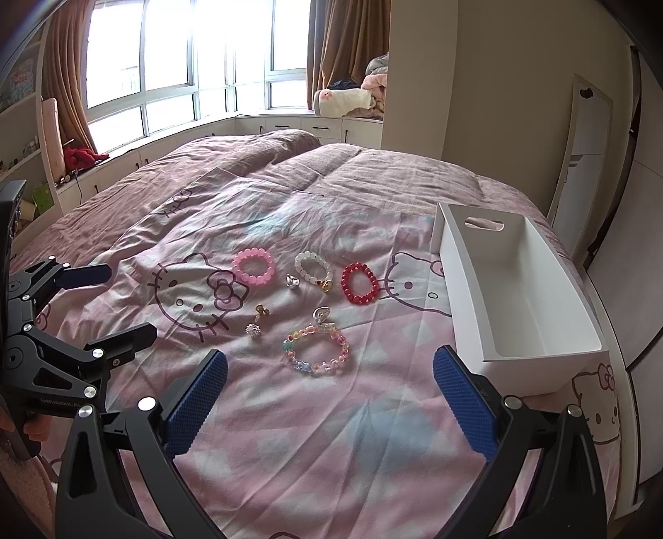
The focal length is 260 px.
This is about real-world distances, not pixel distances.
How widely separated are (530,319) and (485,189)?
1.993 feet

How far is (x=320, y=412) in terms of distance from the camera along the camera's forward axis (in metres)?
0.240

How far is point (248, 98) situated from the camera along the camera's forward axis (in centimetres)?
236.1

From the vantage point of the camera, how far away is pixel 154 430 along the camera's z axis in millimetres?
54

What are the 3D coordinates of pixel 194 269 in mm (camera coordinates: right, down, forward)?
(-219, -10, 365)

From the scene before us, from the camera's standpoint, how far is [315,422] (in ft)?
0.754

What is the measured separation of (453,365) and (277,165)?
75.6 cm

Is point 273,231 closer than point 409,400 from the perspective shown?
No

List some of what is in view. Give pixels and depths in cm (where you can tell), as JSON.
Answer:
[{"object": "red bead bracelet", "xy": [360, 284]}, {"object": "pink bead bracelet", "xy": [253, 267]}, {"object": "bed", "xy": [393, 174], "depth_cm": 73.6}, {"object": "empty white bin", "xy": [489, 298]}, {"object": "white bead bracelet", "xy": [313, 267]}, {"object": "multicolour bead bracelet", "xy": [316, 349]}]

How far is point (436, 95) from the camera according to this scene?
3.531 feet

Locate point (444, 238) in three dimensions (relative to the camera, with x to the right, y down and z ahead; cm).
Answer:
(19.0, -6.3, 39.6)

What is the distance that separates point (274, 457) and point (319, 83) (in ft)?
8.531

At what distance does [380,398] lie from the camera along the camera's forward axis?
9.80 inches

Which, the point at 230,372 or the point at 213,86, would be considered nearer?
the point at 230,372

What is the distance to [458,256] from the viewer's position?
302mm

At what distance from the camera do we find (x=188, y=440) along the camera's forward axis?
6.8 centimetres

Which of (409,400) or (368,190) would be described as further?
(368,190)

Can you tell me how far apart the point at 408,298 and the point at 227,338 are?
25.7cm
